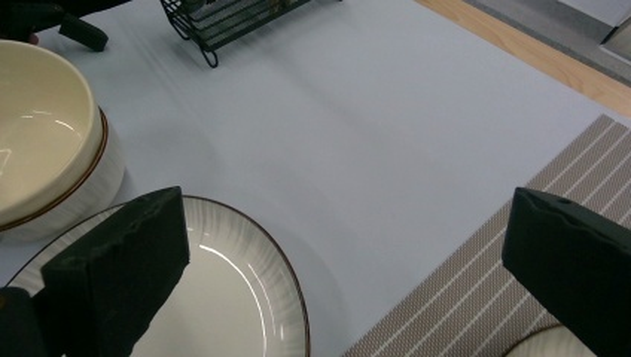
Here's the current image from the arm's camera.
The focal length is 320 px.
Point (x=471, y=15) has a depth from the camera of 42.1 cm.
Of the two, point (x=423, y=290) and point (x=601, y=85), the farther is point (x=601, y=85).
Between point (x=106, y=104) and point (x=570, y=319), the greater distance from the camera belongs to point (x=106, y=104).
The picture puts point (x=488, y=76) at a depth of 33.2 cm.
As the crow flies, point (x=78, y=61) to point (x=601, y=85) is 57.2 cm.
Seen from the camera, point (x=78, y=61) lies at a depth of 34.9 cm.
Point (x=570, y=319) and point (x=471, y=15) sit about 45.5 cm from each other.
